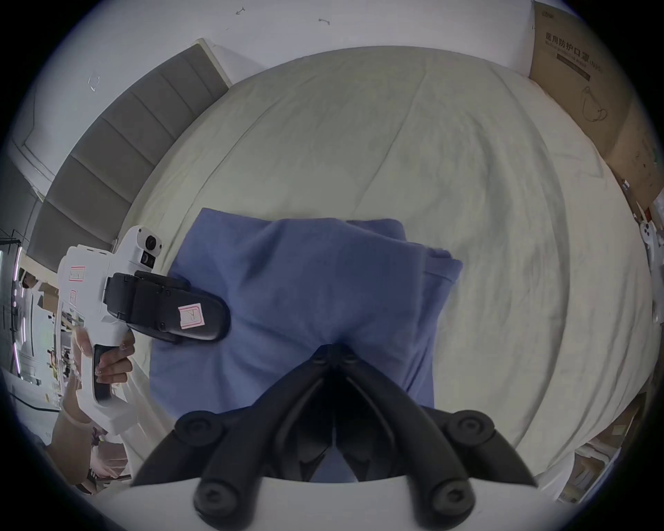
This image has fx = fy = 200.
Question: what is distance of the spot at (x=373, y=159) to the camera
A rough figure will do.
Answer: About 19 centimeters.

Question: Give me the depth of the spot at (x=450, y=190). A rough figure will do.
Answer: About 16 centimeters.

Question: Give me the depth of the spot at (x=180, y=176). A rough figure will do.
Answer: About 32 centimeters.

